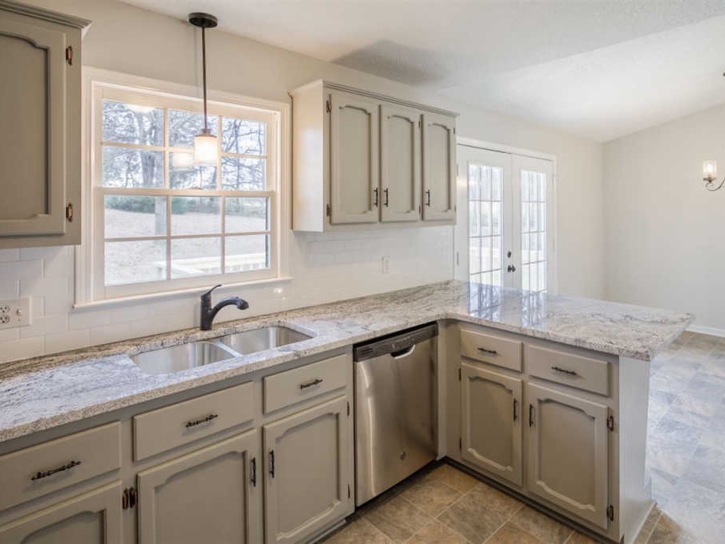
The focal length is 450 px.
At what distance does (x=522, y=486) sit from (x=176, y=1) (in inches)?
111

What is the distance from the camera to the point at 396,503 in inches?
91.5

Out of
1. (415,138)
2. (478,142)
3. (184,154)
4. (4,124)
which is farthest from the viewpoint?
(478,142)

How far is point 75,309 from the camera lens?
76.8 inches

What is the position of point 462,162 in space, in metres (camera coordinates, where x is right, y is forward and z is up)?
(0.86, 3.82, 0.93)

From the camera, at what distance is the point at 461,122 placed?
3790mm

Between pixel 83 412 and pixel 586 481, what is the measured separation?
1993 mm

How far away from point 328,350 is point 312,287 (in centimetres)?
85

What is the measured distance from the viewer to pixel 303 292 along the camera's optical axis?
275cm

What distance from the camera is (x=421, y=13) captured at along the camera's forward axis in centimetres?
224

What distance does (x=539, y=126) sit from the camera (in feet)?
15.6

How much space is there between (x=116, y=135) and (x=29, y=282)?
732 mm

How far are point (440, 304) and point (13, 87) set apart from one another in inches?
86.1

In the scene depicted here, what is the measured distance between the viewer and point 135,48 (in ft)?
6.78

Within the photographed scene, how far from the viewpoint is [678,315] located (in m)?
2.26

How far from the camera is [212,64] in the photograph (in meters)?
2.31

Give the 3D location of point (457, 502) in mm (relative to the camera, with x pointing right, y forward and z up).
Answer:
(496, 2315, -1194)

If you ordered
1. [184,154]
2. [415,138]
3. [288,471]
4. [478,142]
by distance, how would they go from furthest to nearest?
[478,142]
[415,138]
[184,154]
[288,471]

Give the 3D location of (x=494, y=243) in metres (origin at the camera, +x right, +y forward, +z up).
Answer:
(1.27, 4.26, 0.27)

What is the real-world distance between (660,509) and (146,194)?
2971mm

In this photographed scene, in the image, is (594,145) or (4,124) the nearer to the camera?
(4,124)

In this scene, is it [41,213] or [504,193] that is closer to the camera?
[41,213]

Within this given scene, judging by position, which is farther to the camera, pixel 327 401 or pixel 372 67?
pixel 372 67
